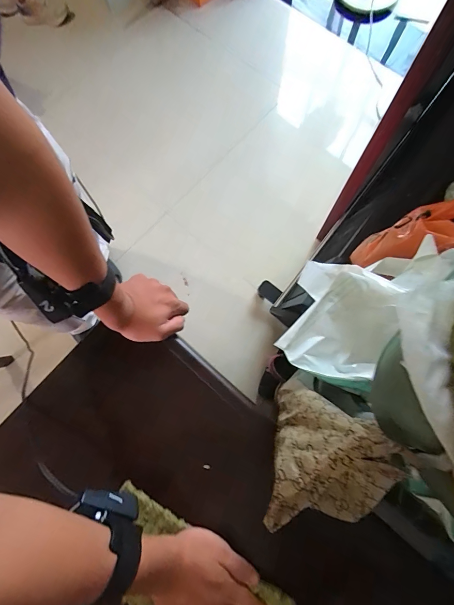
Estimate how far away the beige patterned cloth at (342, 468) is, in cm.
31.1
